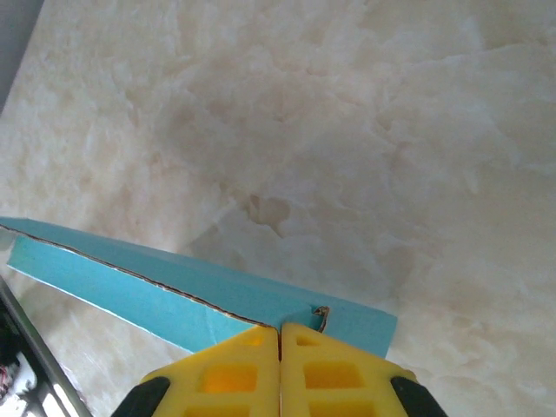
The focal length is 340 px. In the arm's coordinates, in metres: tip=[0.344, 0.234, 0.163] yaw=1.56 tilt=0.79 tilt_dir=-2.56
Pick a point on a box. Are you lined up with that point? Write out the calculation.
Box: at (130, 287)
Where the gripper would land if lowered straight down: (392, 301)
Gap right in the image ≈ -0.069 m
Gap up in the image ≈ 0.013 m
Image right, in the arm's axes = (cos(yaw), sin(yaw)) = (cos(1.56), sin(1.56)) = (0.011, 1.000)
Image up, in the arm's axes = (-sin(yaw), cos(yaw)) = (-1.000, 0.011)
Move = gap right × image right + gap up × image up = -0.069 × (0.011, 1.000) + 0.013 × (-1.000, 0.011) = (-0.014, -0.069) m
Target = tip + move = (0.344, 0.234) + (-0.014, -0.069) = (0.330, 0.165) m
Distance to move = √((-0.014)² + (-0.069)²) = 0.070 m
Lined up (within 0.02 m)? 0.070 ≥ 0.02, so no
